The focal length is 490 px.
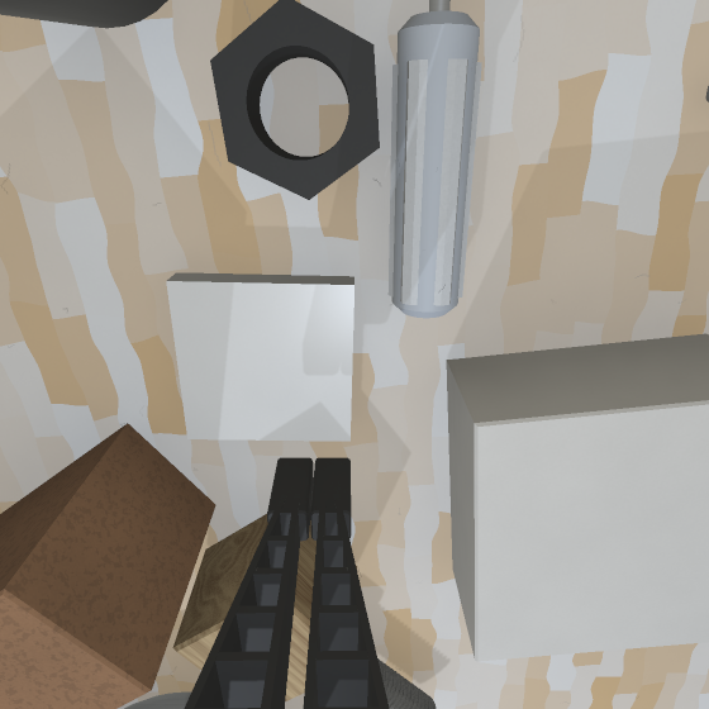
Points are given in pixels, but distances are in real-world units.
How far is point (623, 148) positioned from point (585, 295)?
45 millimetres

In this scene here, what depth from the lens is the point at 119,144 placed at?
0.462 ft

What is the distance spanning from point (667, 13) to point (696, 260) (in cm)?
7.1

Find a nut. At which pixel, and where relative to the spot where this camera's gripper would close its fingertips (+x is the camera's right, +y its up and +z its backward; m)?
(248,79), offset (-0.013, 0.102, 0.036)

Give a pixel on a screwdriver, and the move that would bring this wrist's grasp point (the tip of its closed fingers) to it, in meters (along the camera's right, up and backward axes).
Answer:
(432,158), offset (0.032, 0.086, 0.029)

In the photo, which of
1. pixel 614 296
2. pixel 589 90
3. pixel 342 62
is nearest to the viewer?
pixel 342 62

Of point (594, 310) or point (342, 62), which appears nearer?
point (342, 62)

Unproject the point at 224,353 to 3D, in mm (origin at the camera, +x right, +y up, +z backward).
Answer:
(-42, 0, -158)

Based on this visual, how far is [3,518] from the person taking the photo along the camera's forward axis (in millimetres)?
183

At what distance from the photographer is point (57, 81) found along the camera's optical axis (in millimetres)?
134

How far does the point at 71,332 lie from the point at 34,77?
0.246 ft

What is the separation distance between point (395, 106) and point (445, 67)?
16mm

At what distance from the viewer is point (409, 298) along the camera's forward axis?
14.0 centimetres

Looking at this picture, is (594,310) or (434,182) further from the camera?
(594,310)

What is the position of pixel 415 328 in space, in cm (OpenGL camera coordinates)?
(2.1, 0.9, -16.6)

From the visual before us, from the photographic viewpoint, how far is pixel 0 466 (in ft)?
0.61

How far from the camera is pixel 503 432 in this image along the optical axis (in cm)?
13.4

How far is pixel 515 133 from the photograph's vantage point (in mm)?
141

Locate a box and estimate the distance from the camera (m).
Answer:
[581,496], 0.143 m

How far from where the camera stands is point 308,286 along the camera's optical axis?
149 millimetres

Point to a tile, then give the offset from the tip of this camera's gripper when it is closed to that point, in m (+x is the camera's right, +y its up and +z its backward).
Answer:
(263, 355), offset (-0.017, 0.036, -0.005)
